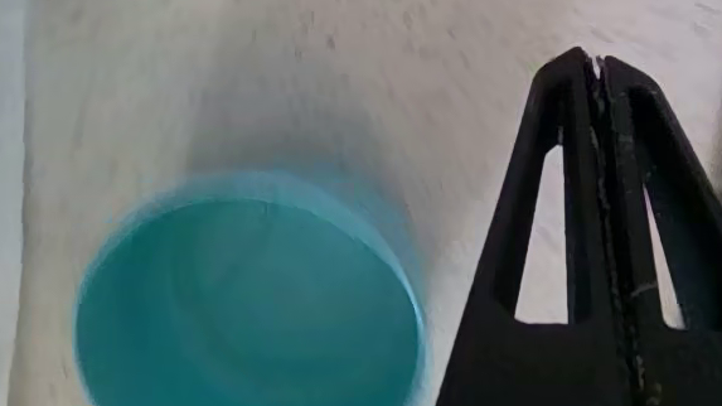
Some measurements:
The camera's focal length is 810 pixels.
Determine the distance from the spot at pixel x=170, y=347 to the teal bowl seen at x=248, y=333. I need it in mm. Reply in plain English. Between the spot at pixel x=170, y=347 and the teal bowl seen at x=248, y=333, the distance is 28 mm.
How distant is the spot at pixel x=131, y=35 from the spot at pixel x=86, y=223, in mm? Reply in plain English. The direct distance between the spot at pixel x=86, y=223 and the spot at pixel x=131, y=35 works out to 75 mm.
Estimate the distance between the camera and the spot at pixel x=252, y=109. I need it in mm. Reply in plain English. The camera sees the spot at pixel x=252, y=109 at a depth of 316 mm.
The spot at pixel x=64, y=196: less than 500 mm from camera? yes
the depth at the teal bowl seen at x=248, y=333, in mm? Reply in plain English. The distance between the lens and the teal bowl seen at x=248, y=333 is 337 mm.
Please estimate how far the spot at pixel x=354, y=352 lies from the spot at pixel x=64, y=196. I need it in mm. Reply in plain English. The spot at pixel x=64, y=196 lies at a distance from the spot at pixel x=354, y=352 of about 125 mm.
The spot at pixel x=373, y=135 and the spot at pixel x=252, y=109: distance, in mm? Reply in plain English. Straight-line distance, the spot at pixel x=373, y=135 to the spot at pixel x=252, y=109: 46 mm.
